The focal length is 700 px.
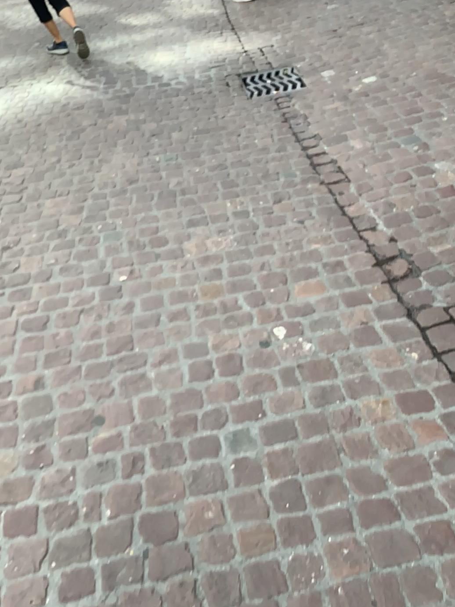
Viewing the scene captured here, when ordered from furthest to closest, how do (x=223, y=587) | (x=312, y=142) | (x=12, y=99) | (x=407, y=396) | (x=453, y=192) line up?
(x=12, y=99) > (x=312, y=142) > (x=453, y=192) > (x=407, y=396) > (x=223, y=587)

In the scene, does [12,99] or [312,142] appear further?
[12,99]

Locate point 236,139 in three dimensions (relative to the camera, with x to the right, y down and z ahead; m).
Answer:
(0.05, -0.87, 3.68)

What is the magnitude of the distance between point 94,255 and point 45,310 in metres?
0.38

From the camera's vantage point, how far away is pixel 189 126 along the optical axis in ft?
12.8

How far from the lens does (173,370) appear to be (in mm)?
2229

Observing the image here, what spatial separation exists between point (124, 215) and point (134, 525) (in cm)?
165

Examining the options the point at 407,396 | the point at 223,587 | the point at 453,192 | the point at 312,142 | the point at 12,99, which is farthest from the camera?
the point at 12,99

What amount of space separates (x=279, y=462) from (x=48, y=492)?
0.61 m

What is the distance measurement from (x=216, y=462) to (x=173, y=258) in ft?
3.51

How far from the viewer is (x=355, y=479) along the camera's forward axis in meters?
1.80

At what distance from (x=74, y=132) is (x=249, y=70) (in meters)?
1.30

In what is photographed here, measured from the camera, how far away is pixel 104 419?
2.09 metres

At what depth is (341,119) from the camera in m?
3.69

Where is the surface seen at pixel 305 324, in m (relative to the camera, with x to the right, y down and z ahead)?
(0.26, 0.07, 2.33)

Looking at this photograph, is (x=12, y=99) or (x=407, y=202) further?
(x=12, y=99)

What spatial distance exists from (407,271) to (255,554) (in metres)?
1.22

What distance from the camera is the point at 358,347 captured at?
2.20 meters

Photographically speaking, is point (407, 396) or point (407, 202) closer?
point (407, 396)

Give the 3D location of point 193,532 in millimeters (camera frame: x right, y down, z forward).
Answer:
(-81, 545, 1732)

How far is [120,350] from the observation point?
2.34 m

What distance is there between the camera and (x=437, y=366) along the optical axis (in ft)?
6.82

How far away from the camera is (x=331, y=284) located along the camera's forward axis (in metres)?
2.49
